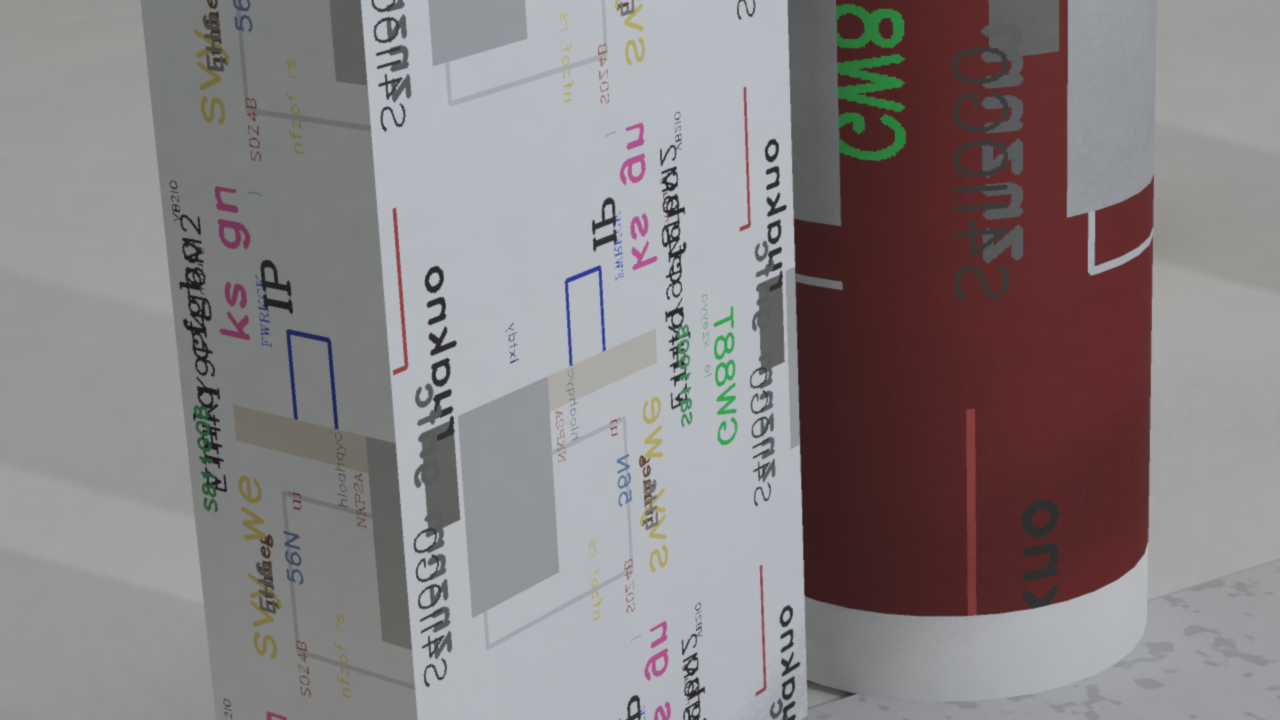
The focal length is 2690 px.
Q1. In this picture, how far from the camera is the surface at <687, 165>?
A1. Approximately 36.5 cm

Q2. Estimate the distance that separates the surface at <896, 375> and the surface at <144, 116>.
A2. Approximately 50.4 cm

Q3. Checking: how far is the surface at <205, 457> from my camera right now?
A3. Approximately 34.9 cm

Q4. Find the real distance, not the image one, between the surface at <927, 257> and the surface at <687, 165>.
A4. Approximately 6.1 cm

